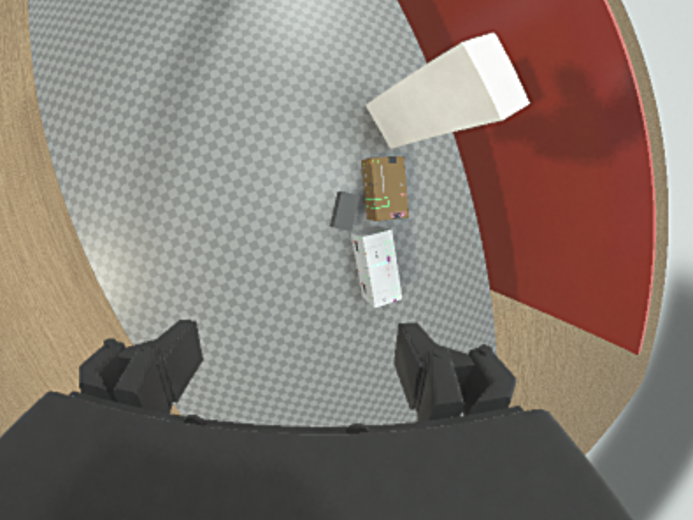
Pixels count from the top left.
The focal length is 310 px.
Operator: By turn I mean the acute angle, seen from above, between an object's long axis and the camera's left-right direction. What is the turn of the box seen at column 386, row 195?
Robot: around 85 deg
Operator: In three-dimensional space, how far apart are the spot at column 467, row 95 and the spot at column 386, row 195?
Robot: around 177 millimetres
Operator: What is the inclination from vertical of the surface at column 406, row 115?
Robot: around 0 deg
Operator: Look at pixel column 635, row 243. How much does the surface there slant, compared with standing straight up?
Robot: around 0 deg
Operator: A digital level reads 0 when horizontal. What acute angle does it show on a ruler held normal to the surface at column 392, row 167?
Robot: around 90 deg
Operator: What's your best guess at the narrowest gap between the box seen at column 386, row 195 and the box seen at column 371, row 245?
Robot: around 11 millimetres
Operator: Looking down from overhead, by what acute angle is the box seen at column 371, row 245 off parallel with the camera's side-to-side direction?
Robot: around 79 deg
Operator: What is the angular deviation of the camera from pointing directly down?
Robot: around 22 deg
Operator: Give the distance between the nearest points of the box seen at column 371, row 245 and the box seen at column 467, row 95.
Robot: around 111 millimetres
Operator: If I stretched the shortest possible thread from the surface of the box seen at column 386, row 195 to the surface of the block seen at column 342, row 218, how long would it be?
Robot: around 14 millimetres
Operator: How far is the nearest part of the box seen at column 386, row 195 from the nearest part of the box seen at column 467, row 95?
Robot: around 14 millimetres
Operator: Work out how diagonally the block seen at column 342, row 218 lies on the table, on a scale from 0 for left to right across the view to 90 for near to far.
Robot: around 76 deg
